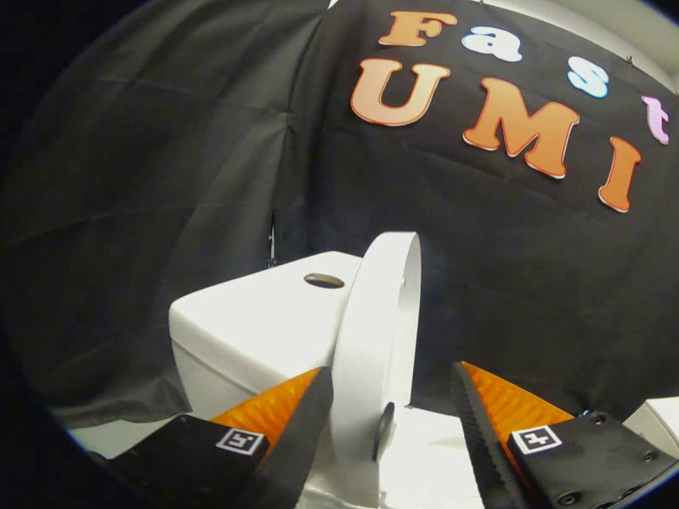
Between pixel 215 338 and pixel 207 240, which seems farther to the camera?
pixel 207 240

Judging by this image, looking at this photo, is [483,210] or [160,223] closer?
[160,223]

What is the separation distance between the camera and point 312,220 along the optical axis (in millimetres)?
1091

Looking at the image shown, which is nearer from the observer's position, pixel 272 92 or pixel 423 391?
pixel 272 92

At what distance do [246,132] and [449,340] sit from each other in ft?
3.67

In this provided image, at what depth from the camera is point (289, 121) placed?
3.177 feet

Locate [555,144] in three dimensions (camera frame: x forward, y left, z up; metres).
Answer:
(0.678, -0.719, 0.456)

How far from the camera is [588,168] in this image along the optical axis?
0.64 meters

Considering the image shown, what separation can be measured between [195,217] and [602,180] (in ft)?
4.54

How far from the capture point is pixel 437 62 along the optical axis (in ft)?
2.55

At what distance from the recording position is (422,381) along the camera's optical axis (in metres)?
0.99

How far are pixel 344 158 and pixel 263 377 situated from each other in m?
0.95

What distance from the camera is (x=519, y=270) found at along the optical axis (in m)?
0.80

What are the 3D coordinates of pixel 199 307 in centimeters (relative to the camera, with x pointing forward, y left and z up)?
(22.4, 12.8, -5.2)

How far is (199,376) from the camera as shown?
0.692 feet

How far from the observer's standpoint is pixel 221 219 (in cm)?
85.0

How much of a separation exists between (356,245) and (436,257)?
0.29 meters
